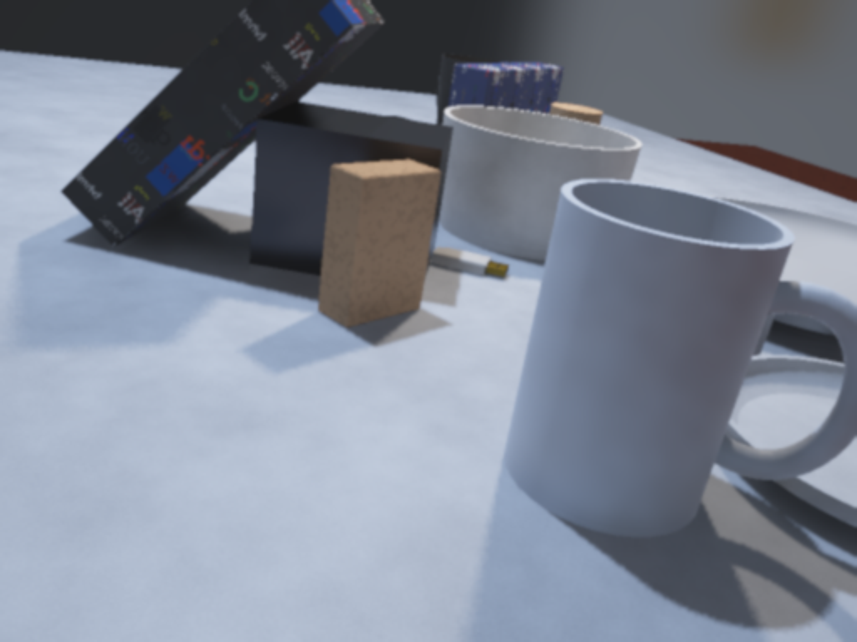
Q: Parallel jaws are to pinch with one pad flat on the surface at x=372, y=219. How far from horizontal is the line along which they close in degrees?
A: about 0°
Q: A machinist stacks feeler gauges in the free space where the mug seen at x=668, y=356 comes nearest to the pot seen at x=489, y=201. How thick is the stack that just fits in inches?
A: about 7.8 in
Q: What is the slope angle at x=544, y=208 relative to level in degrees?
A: about 84°
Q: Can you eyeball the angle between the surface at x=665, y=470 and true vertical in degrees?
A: about 0°
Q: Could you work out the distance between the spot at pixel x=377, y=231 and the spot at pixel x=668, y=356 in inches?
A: about 6.5 in
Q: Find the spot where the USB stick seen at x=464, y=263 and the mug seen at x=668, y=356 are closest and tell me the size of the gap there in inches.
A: about 6.2 in
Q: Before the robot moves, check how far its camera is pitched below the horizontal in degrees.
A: about 24°
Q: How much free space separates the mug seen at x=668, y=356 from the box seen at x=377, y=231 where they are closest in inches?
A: about 4.1 in
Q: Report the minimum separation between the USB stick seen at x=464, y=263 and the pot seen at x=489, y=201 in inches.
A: about 1.4 in
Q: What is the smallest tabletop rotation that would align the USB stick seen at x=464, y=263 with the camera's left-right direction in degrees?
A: about 16°
